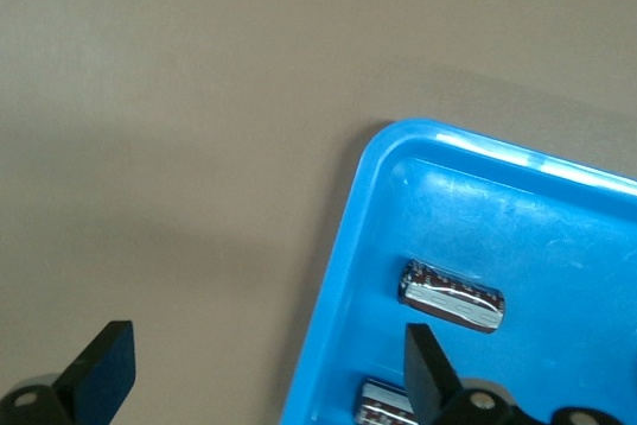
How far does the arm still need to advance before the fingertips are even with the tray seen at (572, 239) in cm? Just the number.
14.3
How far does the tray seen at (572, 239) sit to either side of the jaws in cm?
19.4 right
